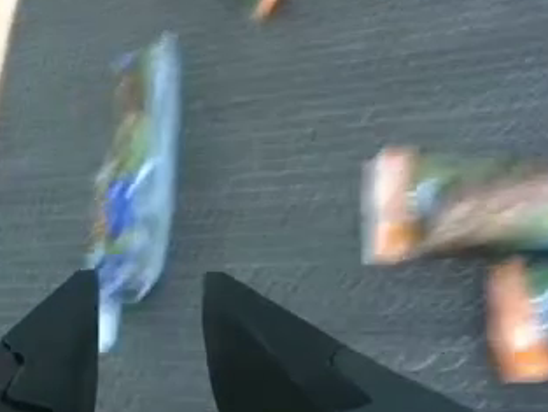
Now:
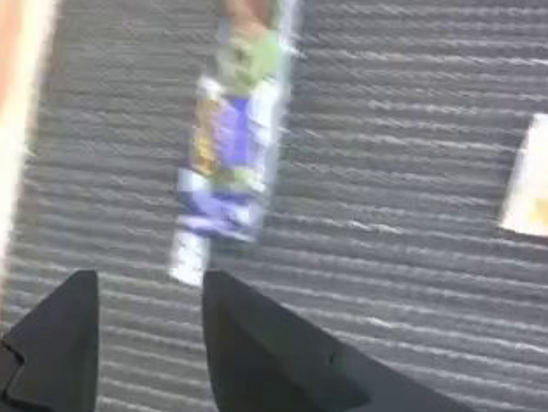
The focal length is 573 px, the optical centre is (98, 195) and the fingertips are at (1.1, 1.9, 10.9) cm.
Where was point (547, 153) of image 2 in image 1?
[381, 185]
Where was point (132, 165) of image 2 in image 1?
[47, 257]
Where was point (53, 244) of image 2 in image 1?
out of view
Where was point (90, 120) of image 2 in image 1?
[13, 223]
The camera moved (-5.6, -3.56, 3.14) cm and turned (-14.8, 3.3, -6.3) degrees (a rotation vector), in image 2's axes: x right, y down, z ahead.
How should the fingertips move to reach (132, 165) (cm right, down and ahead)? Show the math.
Match in image 1: (47, 257)
Lens distortion: small
Corrected for the turn = (47, 257) rotated by (14.8, -3.3, 6.3) degrees = (15, 100)
Disparity in x = 15 − 132 = -117 px
Pixels from centre = 15 − 98 = -83 px
Depth = (focal length × move right − pixels from centre × move ahead) / disparity = (573 × (-5.6) − (-83) × 3.14) / (-117) = (-3208.8 − (-260.62)) / (-117) = -2948.18 / (-117) = 25.2 cm
Right of the camera = (x − centre x) × depth / focal length = (132 − 98) × 25.2 / 573 = 1.5 cm
Down from the camera = (y − centre y) × depth / focal length = (165 − 195) × 25.2 / 573 = -1.3 cm
Offset = (right, down, depth) − fingertips = (1.5, -1.3, 25.2) − (1.1, 1.9, 10.9) = (0.4, -3.2, 14.3) cm
Between the fingers? no
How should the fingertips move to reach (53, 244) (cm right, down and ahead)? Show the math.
Match in image 1: out of view, so can't triangulate
Depth by eye ≈ 25.8 cm
Right of the camera = (x − centre x) × depth / focal length = (53 − 98) × 25.8 / 573 = -2.0 cm
Down from the camera = (y − centre y) × depth / focal length = (244 − 195) × 25.8 / 573 = 2.2 cm
Offset = (right, down, depth) − fingertips = (-2.0, 2.2, 25.8) − (1.1, 1.9, 10.9) = (-3.1, 0.3, 14.9) cm
Between the fingers? no
